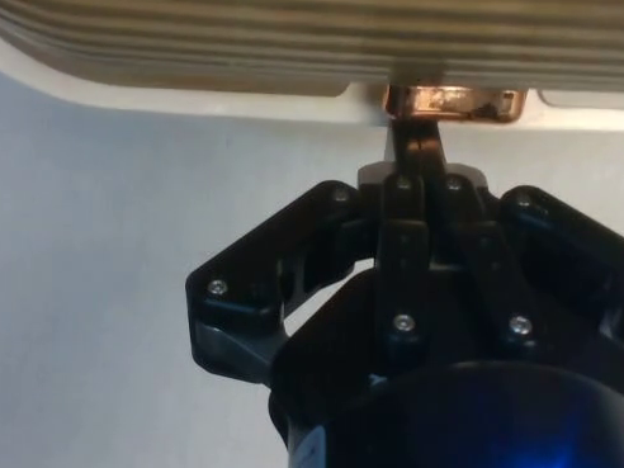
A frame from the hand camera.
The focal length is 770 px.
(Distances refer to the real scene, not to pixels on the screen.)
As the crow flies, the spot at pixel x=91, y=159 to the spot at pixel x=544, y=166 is 238 mm.
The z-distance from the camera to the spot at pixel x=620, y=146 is 411 mm.
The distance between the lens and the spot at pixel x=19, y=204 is 412 mm.
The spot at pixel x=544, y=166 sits 413 mm from the camera.
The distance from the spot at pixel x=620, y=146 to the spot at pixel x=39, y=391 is 352 mm.
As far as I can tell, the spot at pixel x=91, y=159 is 406 mm from the camera.
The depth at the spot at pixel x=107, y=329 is 439 mm.
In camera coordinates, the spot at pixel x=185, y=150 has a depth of 405 mm.
